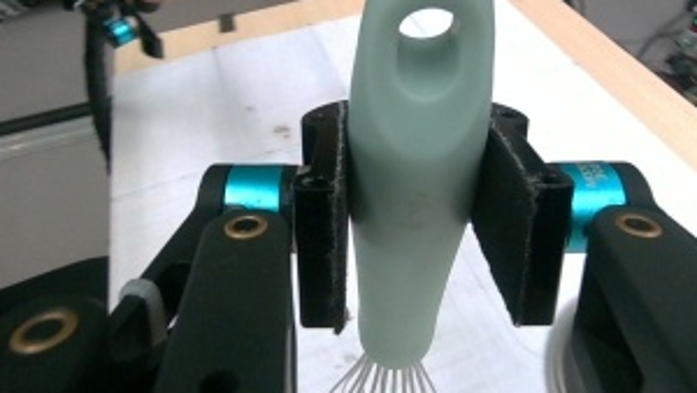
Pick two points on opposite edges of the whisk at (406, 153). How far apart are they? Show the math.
True size ~ 2.3 cm
Endpoints: (350, 148), (479, 160)
Size in the image = sqrt((479 - 350)**2 + (160 - 148)**2) = 130 px
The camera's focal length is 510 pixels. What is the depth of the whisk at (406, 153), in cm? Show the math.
Distance = focal length * true size / size in the image = 510 * 2.3 / 130 = 9.0 cm
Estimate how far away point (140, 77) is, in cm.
59.9
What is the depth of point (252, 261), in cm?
6.1
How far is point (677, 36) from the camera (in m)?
1.668
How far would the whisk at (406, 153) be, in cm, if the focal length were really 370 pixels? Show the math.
Distance = focal length * true size / size in the image = 370 * 2.3 / 130 = 6.5 cm
